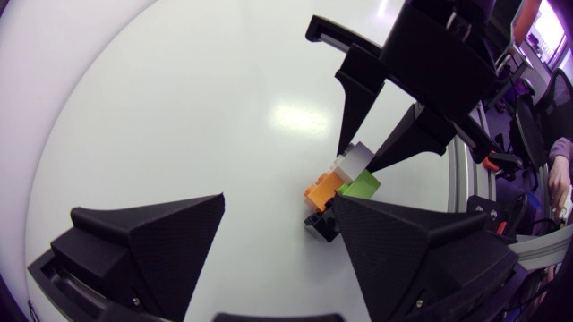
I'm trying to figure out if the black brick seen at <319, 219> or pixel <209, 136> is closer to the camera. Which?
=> The black brick seen at <319, 219>.
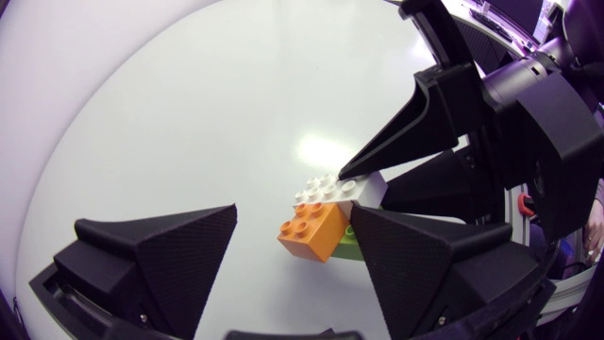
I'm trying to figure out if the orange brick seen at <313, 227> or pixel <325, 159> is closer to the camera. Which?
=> The orange brick seen at <313, 227>.
